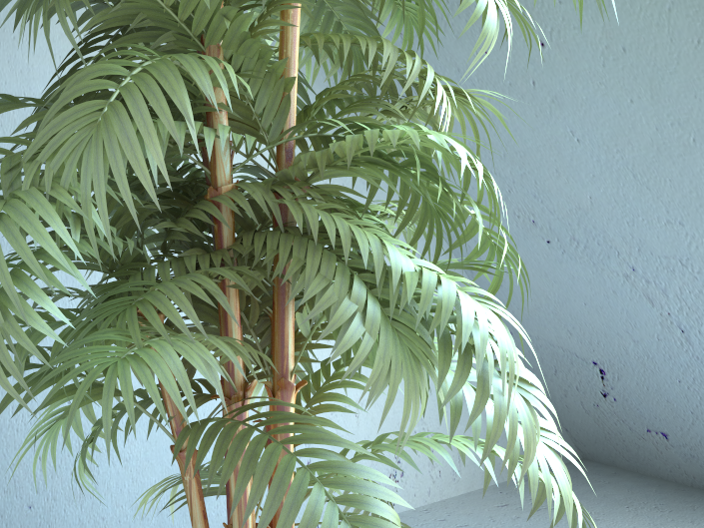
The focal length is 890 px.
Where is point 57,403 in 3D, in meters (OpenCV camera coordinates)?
(-0.42, 0.20, 1.25)

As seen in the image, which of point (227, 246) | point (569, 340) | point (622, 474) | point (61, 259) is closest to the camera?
point (61, 259)

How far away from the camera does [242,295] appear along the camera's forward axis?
1.07 metres

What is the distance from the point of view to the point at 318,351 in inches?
96.2

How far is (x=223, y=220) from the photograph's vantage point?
1.00m

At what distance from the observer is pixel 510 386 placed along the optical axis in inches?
33.1

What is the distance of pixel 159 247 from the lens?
1132mm

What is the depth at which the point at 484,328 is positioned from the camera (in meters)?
0.84

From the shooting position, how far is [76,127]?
787 millimetres

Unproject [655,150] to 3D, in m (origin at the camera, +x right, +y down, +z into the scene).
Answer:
(0.65, -0.24, 1.91)

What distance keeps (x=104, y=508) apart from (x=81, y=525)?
63 millimetres

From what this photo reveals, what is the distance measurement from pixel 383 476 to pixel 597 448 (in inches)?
87.1

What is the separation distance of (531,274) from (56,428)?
5.12 feet

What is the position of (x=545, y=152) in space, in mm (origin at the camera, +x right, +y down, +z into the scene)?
(464, -269, 2133)

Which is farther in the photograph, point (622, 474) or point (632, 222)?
point (622, 474)

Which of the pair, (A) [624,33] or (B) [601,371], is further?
(B) [601,371]

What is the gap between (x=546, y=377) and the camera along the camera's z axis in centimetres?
288

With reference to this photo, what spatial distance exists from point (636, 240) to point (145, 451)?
4.23 ft

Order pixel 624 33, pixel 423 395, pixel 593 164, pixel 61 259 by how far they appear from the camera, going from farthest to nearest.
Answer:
pixel 593 164
pixel 624 33
pixel 423 395
pixel 61 259

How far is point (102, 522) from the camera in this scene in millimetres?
2098

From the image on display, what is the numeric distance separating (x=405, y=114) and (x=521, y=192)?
3.71 ft

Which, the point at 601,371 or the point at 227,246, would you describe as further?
the point at 601,371

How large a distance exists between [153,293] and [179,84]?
21 cm
